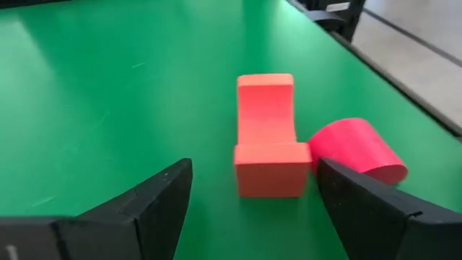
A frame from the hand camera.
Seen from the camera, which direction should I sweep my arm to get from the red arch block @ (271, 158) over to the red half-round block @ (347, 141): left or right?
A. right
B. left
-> A.
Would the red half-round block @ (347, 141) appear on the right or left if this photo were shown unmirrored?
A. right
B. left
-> A.
